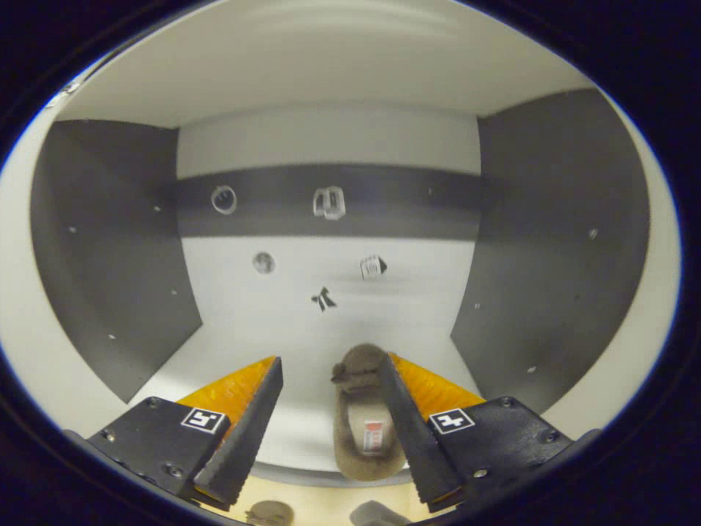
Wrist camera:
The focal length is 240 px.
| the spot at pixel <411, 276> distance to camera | 36.5 centimetres. |
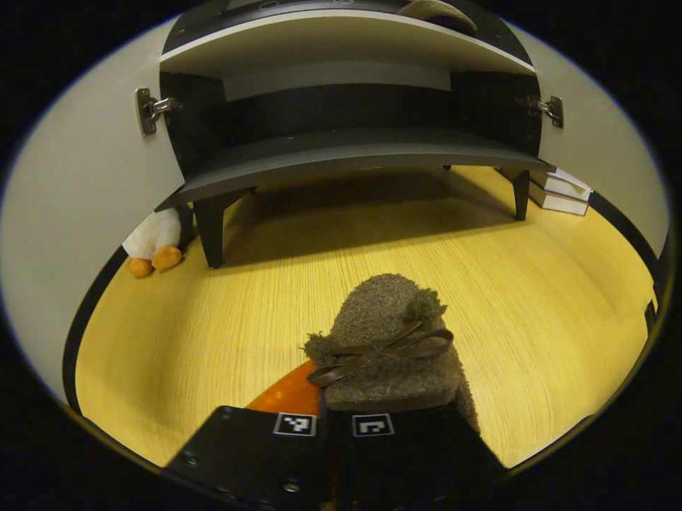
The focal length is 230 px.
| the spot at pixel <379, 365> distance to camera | 9.0 centimetres. |
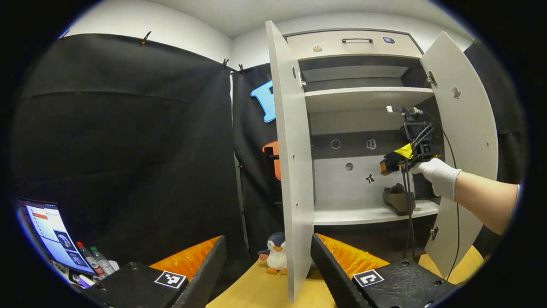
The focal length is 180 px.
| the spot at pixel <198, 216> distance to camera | 102.5 centimetres. |
